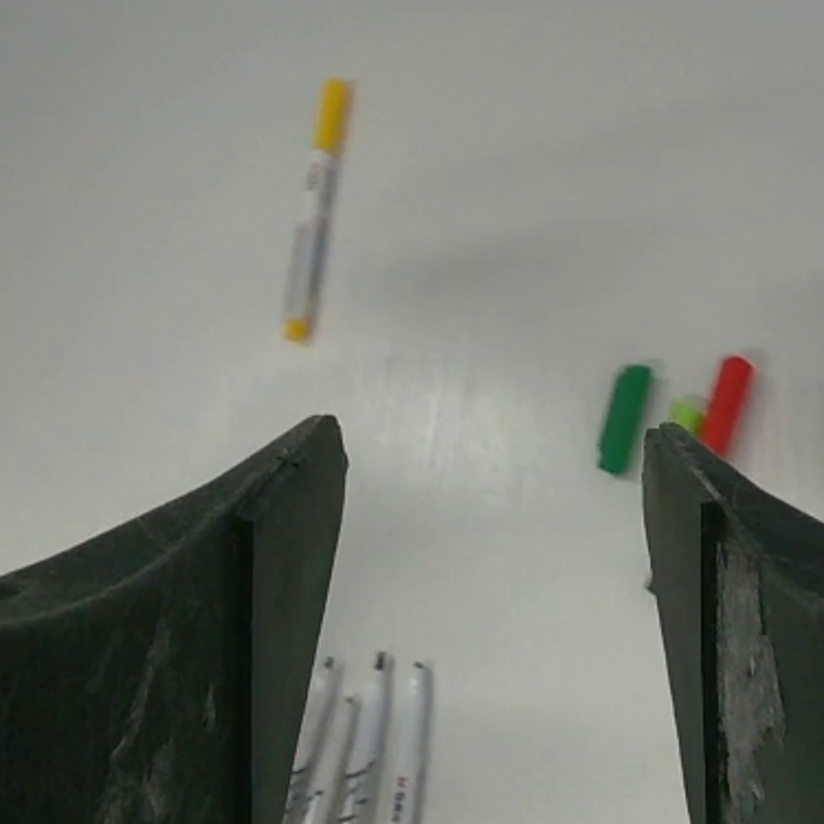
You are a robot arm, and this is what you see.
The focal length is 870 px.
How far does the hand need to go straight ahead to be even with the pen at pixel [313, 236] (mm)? Estimated 225 millimeters.
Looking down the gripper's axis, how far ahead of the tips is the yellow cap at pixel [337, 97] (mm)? Around 301 millimeters to go.
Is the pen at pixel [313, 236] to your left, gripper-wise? Yes
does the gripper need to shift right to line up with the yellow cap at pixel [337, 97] No
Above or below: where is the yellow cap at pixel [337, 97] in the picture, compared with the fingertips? In the picture, the yellow cap at pixel [337, 97] is above the fingertips.
